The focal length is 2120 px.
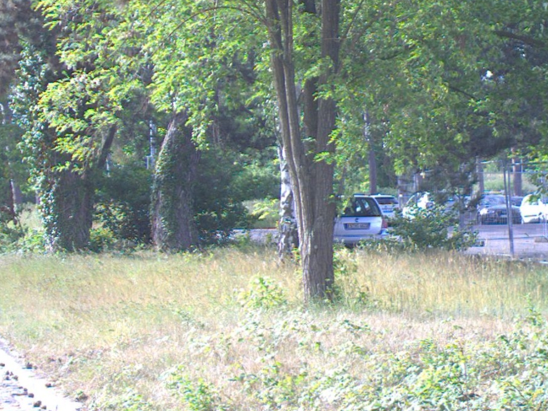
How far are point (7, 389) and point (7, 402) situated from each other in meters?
1.24

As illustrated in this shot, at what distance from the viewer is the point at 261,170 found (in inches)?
1921

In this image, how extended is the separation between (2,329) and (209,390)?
11.7 m

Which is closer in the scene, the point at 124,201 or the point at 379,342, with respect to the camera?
the point at 379,342

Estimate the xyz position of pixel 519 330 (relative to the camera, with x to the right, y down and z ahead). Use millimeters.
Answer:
(2057, 1043, 17686)

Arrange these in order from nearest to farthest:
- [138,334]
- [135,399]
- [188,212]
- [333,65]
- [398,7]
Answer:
[135,399] < [138,334] < [333,65] < [398,7] < [188,212]

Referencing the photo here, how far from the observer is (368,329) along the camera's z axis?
59.9 ft

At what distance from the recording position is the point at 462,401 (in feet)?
35.2

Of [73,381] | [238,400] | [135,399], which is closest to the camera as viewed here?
[238,400]

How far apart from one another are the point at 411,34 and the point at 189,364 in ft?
30.4

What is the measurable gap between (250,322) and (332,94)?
21.8 ft

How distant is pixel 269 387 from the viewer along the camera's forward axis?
14.3m

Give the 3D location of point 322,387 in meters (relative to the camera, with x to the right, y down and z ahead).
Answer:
(0.32, 1.18, 13.73)

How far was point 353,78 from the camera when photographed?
21604 millimetres

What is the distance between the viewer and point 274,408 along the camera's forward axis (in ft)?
42.5

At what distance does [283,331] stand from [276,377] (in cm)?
365

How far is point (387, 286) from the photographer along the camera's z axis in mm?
21902

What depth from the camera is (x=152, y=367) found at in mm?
15834

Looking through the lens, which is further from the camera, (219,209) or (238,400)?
(219,209)

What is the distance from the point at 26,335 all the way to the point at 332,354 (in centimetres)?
751

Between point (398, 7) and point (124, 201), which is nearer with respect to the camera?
point (398, 7)

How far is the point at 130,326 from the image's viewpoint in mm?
19011

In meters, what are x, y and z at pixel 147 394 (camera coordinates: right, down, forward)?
(-0.88, 1.30, 14.70)
